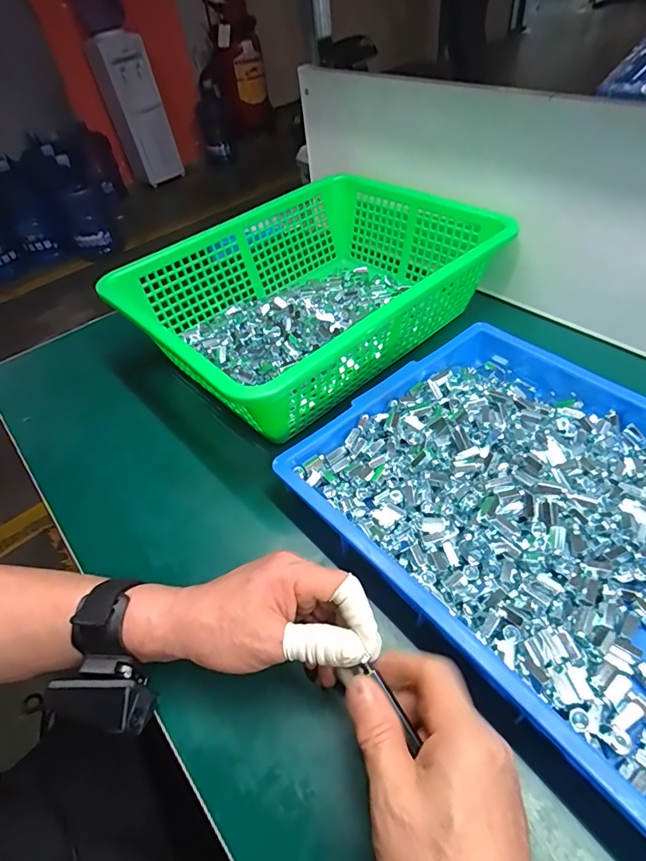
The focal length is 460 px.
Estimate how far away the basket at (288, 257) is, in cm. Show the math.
Edges: (239, 417), (514, 220)
Real size ≈ 40.5 cm
Size in the image = sqrt((514 - 239)^2 + (417 - 220)^2) = 338 px
Distance = focal length * real size / size in the image = 460 * 40.5 / 338 = 55.1 cm
